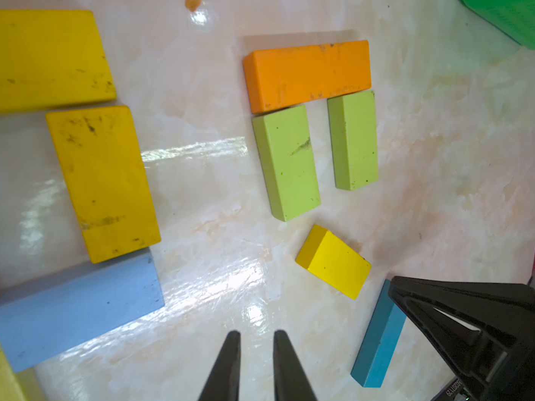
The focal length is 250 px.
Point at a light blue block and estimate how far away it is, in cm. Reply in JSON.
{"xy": [62, 309], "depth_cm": 10.6}
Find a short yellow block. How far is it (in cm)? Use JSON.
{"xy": [327, 257], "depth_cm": 17.7}
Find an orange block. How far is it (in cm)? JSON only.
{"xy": [305, 74], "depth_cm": 14.5}
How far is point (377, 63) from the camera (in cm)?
19.0
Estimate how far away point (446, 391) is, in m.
0.344
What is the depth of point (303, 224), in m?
0.181
